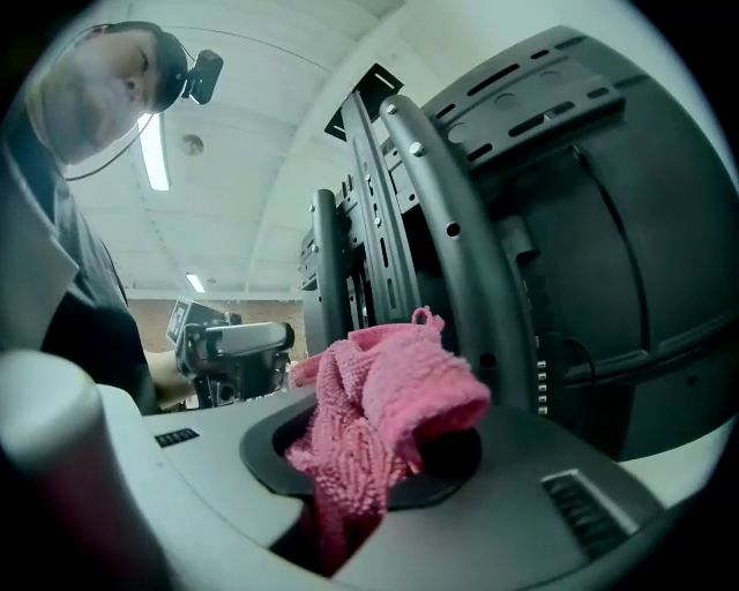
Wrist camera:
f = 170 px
What's the range from the camera to the spot at pixel [256, 319]? (Unit: feet)
~14.0 feet
is the spot at pixel [315, 157] nearer to camera compared to the spot at pixel [269, 287]
yes
Find the distance between the spot at pixel [285, 339] and the camera. (Unit: feet)
~0.5 feet
Does the spot at pixel [263, 270] lie farther from the camera than the spot at pixel [225, 246]?
yes
